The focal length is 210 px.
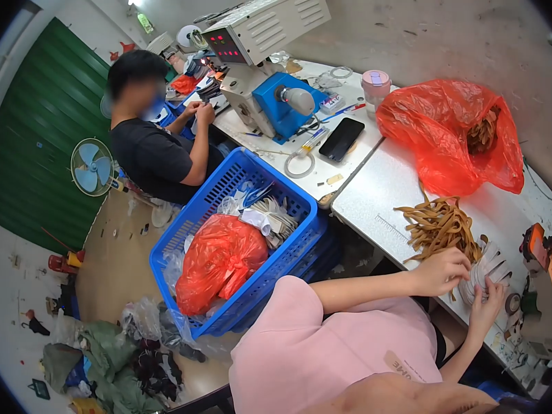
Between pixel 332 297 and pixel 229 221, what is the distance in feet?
1.446

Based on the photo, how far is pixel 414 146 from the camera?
1.446ft

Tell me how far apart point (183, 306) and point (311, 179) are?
1.854ft

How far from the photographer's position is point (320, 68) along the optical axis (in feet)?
2.619

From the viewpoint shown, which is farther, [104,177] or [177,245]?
[104,177]

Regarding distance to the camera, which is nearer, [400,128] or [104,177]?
[400,128]

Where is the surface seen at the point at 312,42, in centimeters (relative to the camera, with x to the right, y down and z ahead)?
(16.3, -73.9, 73.0)

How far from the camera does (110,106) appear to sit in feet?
1.759

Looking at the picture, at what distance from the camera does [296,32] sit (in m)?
0.439

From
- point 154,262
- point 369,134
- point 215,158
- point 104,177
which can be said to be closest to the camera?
point 369,134

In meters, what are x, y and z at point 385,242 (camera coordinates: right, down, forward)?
(0.254, 0.082, 0.442)

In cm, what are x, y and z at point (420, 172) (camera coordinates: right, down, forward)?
(36.0, -8.6, 43.6)

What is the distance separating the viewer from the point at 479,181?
314 mm

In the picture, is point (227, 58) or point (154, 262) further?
point (154, 262)

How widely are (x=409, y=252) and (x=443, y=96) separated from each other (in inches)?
16.14

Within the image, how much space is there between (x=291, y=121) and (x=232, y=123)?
32.4cm

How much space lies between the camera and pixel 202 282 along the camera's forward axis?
57.5 cm

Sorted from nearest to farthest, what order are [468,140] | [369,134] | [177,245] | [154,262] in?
[468,140] → [369,134] → [154,262] → [177,245]

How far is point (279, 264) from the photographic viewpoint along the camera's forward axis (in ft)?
2.028

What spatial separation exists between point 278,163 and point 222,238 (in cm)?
29.0

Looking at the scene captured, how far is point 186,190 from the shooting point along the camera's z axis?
77.3 centimetres

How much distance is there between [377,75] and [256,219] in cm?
57.7

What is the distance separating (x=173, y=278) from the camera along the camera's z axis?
74.5cm
